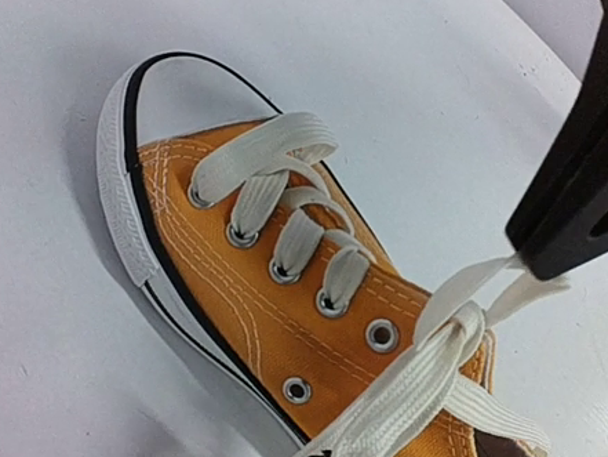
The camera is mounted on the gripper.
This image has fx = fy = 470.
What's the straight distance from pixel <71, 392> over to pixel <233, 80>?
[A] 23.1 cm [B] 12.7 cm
[B]
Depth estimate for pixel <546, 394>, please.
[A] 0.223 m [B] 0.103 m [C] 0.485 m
[A]
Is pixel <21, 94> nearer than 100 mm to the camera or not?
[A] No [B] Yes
[A]
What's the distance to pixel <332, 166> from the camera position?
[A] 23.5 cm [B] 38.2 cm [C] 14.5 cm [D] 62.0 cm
[A]
